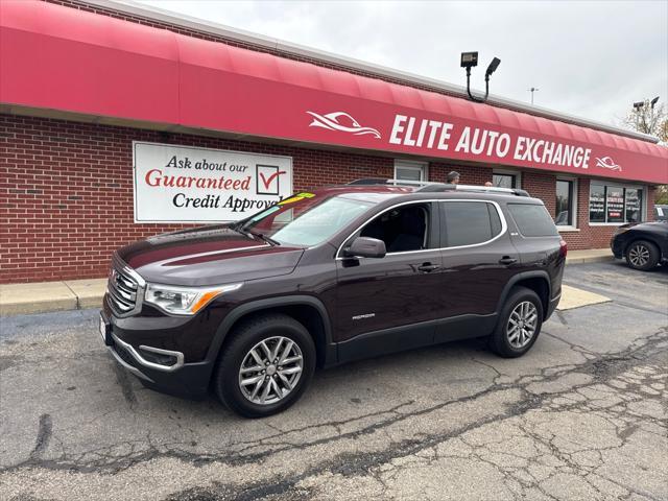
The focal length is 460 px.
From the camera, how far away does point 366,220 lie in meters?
3.83

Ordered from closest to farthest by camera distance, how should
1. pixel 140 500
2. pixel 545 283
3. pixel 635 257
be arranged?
pixel 140 500, pixel 545 283, pixel 635 257

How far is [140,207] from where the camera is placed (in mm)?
7602

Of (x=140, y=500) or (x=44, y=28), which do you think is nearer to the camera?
(x=140, y=500)

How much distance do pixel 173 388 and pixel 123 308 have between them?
0.69 metres

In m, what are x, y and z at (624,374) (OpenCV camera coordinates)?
(3.00, 1.27, 4.74)

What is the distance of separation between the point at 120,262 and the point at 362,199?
2.08m

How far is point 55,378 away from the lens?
154 inches

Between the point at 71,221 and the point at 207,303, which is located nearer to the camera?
the point at 207,303

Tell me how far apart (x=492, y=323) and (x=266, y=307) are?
2554mm

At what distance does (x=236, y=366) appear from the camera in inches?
124

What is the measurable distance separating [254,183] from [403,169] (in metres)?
4.06

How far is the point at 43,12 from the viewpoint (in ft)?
19.4

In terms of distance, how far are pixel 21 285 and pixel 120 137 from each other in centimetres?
265

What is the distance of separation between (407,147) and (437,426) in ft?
23.7

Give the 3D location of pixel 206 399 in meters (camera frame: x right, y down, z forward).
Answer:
(-0.98, 1.14, 3.52)

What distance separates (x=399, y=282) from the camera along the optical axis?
390 centimetres

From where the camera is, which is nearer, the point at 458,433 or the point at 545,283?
the point at 458,433

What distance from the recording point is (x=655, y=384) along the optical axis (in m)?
4.50

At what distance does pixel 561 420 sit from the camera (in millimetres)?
3623

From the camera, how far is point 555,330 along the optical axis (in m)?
6.25

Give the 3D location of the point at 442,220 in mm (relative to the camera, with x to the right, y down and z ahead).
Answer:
(1027, -283, 4375)

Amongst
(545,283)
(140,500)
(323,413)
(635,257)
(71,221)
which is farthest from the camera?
(635,257)
